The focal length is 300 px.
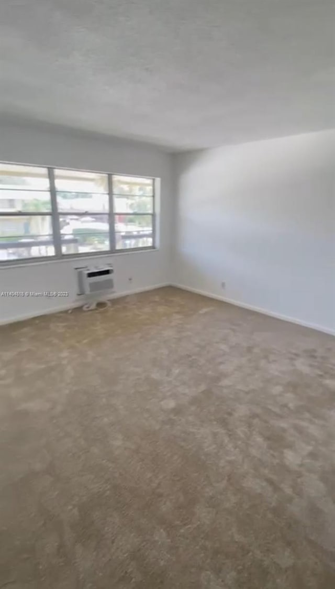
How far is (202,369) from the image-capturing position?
9.61 feet

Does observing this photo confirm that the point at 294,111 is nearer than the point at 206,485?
No

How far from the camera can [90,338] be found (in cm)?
358

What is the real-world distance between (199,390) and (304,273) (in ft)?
7.53

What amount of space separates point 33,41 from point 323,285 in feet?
12.0

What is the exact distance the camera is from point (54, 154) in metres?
3.90

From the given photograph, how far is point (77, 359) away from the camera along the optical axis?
10.1ft

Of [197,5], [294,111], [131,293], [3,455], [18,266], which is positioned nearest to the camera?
[197,5]

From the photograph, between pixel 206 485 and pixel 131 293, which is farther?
pixel 131 293

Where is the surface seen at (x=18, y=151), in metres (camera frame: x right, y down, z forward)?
(-1.80, -1.72, 3.61)

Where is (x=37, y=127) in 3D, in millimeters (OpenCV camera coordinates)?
(-1549, -1986, 3572)

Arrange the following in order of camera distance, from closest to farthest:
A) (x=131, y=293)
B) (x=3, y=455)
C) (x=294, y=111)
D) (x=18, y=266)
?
1. (x=3, y=455)
2. (x=294, y=111)
3. (x=18, y=266)
4. (x=131, y=293)

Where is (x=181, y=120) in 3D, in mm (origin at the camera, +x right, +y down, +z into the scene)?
(143, -1789, 3084)

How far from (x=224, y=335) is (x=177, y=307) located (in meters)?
1.17

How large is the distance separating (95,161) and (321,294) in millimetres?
3590

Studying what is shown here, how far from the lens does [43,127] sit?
3541 mm

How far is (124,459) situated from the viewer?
1889 mm

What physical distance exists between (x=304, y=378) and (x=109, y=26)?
2.94 m

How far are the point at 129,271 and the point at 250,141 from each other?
2699mm

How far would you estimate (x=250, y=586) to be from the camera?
4.12ft

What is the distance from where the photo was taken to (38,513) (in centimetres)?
155

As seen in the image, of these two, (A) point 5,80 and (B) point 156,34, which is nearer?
(B) point 156,34

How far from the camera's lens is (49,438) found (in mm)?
2055
